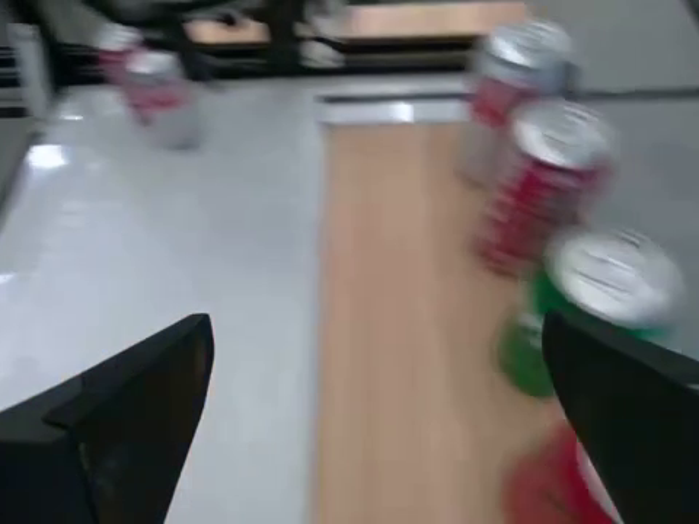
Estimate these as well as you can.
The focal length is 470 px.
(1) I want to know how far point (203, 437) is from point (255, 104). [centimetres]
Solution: About 48.4 cm, straight-line.
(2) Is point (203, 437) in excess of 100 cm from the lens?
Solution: No
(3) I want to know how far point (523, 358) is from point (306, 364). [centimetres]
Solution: Just about 26.1 cm.
